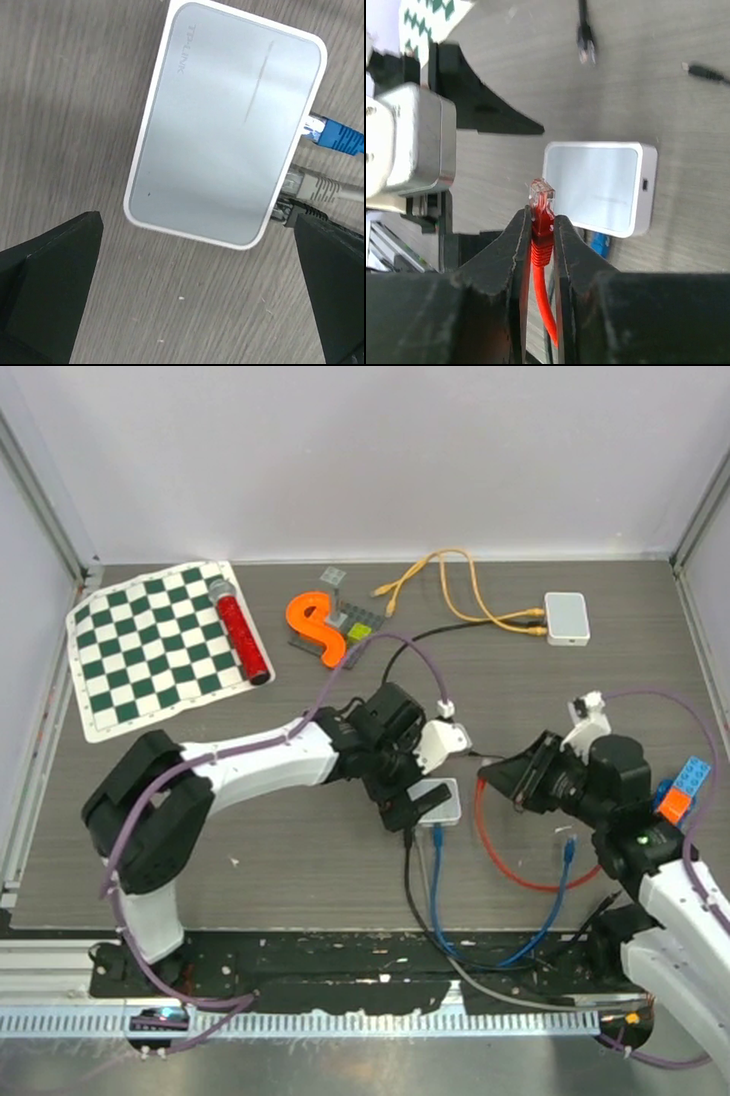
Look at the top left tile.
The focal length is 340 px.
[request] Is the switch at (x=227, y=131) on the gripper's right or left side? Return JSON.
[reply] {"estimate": "right"}
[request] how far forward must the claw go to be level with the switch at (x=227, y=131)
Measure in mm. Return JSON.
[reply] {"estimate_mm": 28}
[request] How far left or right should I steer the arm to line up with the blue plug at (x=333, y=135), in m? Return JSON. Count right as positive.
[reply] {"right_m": 0.065}
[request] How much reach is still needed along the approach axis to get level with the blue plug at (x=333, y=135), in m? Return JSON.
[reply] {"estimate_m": 0.035}
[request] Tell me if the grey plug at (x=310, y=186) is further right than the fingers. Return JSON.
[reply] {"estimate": true}
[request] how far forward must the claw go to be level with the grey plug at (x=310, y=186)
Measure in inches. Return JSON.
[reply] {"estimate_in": 0.9}
